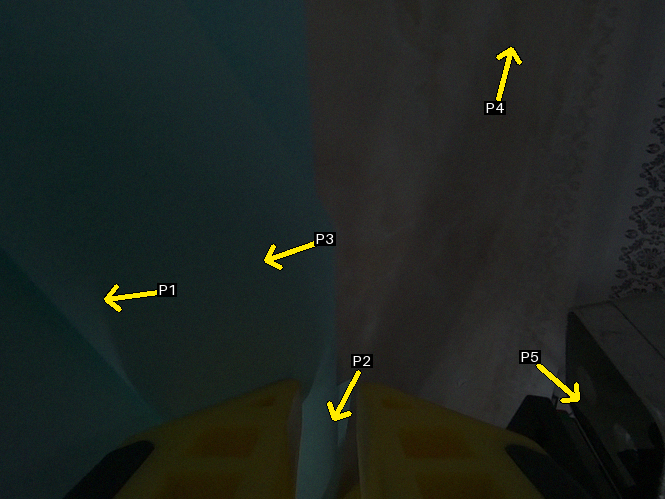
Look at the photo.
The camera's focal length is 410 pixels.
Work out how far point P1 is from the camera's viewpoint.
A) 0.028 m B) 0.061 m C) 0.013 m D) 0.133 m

B

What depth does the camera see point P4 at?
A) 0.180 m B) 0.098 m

A

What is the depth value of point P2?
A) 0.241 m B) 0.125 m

B

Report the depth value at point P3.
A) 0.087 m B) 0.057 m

A

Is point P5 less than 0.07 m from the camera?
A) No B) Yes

A

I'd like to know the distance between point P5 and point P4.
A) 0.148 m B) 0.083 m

A

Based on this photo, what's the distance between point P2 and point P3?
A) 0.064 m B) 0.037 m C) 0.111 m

A

